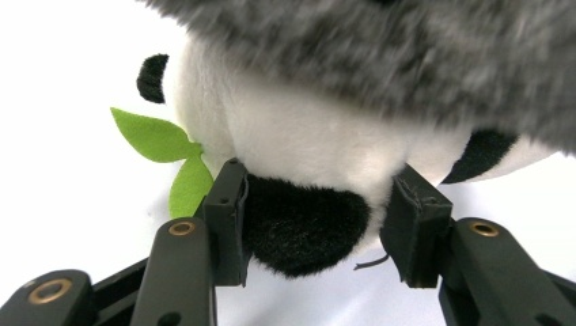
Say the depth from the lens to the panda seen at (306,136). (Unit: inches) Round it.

About 4 in.

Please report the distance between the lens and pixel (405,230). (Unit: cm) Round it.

About 8 cm.

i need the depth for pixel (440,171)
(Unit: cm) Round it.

About 11 cm.

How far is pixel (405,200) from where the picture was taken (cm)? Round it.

About 8 cm.

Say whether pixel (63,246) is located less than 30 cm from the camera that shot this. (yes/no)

Yes.

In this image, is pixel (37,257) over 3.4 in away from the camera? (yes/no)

Yes.

